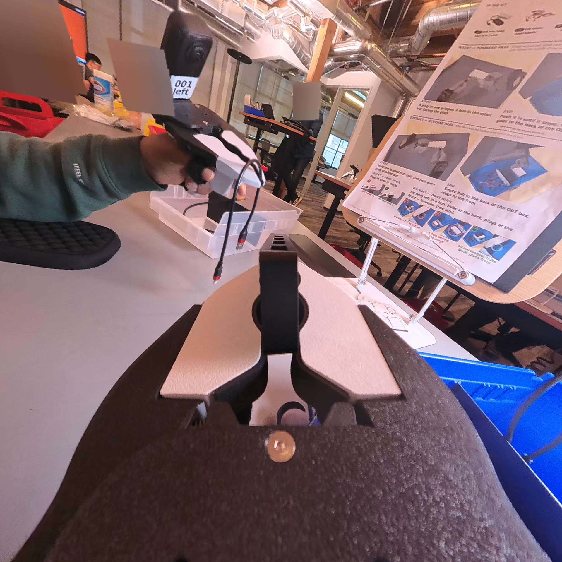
Assess if the spot at pixel x=484, y=292 is at a larger distance from the camera than the spot at pixel x=239, y=423.
(1) No
(2) Yes
Answer: (2)
Along the viewing direction, how far away is the spot at pixel x=315, y=32?
(1) 247.5 cm
(2) 420.5 cm
Answer: (2)
Depth-wise, the spot at pixel x=444, y=70 or the spot at pixel x=505, y=250: which comes first?
(1) the spot at pixel x=444, y=70
(2) the spot at pixel x=505, y=250
Answer: (2)
what is distance between the spot at pixel x=444, y=70 and the spot at pixel x=181, y=54
(1) 68.3 cm
(2) 44.9 cm
Answer: (2)
Checking: how far is the spot at pixel x=235, y=163 from my camera right now?
(1) 27.7 cm
(2) 57.1 cm
Answer: (1)
how far away is the spot at pixel x=181, y=54 from the camera in this shot
(1) 24.4 cm
(2) 14.5 cm
(3) 41.2 cm
Answer: (1)
Now find how far the spot at pixel x=315, y=32 is from the spot at pixel x=484, y=292.
(1) 1126.4 cm
(2) 590.6 cm
(3) 4096.9 cm
(4) 2148.2 cm
Answer: (2)
